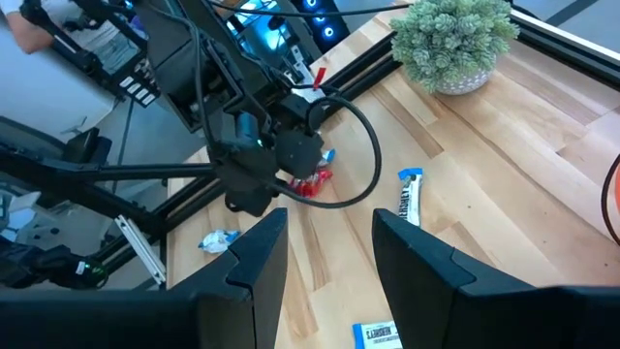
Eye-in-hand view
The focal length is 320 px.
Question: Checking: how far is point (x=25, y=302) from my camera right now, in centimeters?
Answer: about 3.3 centimeters

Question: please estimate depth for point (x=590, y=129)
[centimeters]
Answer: about 35.5 centimeters

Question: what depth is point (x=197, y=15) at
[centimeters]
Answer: about 45.6 centimeters

